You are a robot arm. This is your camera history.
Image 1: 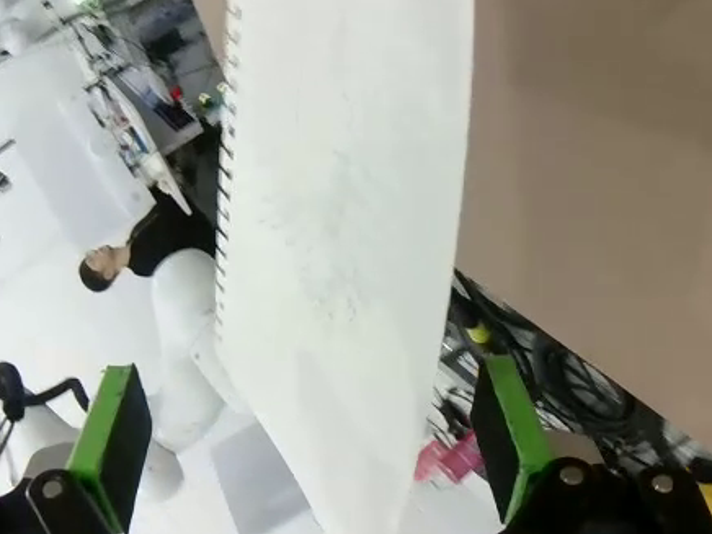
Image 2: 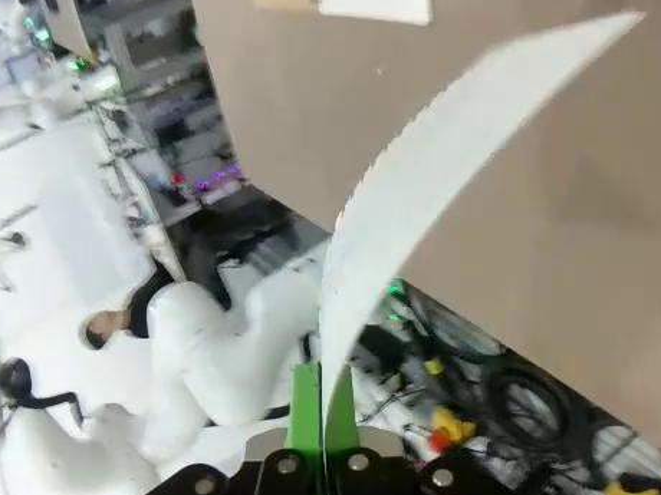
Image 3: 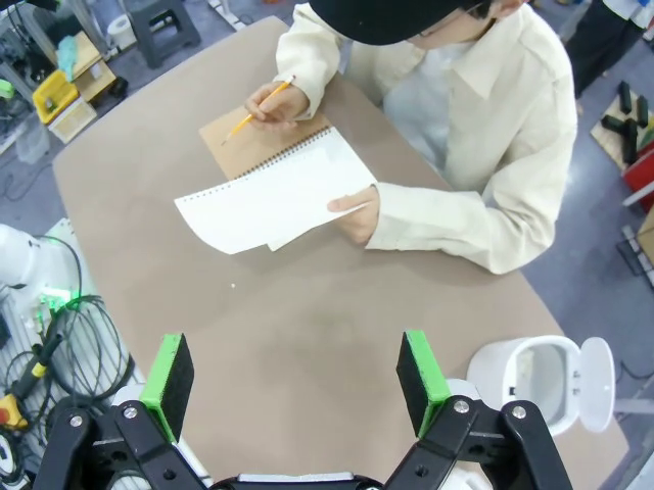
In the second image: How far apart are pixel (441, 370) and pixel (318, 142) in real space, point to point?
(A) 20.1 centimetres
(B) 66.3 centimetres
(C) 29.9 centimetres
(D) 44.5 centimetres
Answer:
(D)
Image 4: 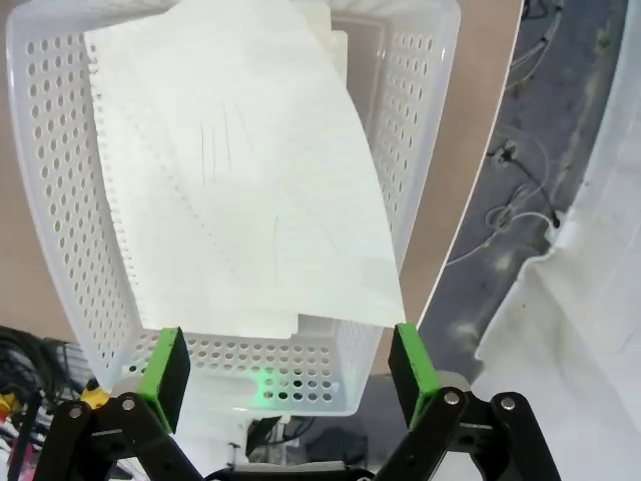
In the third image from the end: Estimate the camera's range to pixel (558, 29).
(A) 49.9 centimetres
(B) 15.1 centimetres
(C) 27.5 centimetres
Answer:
(C)
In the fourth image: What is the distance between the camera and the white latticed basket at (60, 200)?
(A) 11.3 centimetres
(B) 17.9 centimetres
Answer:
(B)
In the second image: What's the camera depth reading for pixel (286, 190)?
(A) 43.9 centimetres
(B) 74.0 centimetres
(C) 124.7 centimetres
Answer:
(B)
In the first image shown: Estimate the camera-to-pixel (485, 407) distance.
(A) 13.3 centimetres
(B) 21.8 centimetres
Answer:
(A)
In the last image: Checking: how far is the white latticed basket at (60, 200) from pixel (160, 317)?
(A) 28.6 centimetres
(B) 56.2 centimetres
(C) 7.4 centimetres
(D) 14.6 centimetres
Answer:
(D)
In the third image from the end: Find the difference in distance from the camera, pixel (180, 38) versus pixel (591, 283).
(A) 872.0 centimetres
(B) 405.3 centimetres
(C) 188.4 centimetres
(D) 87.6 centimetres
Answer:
(C)
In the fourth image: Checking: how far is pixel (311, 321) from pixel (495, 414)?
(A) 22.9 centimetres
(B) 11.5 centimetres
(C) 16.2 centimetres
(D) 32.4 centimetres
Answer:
(A)
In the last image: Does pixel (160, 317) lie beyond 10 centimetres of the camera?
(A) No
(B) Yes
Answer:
(B)
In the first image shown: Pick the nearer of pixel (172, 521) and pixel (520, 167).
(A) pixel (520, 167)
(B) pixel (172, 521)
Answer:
(A)
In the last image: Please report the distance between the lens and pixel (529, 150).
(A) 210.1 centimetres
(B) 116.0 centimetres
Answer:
(B)
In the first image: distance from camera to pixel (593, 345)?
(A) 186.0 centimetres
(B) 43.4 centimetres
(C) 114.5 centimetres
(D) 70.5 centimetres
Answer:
(B)
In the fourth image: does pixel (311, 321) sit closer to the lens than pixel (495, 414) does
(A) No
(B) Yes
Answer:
(A)
